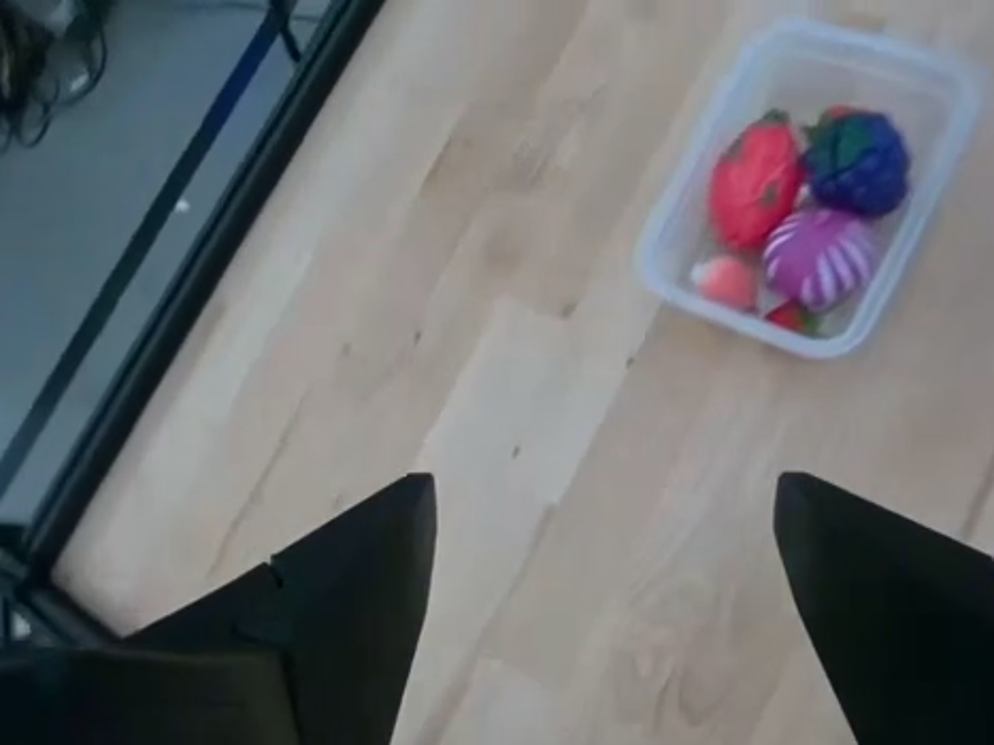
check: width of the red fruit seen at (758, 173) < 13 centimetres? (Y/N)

Y

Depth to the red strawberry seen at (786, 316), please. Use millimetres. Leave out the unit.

361

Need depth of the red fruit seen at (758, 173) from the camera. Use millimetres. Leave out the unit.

356

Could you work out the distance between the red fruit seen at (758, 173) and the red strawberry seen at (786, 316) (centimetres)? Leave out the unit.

8

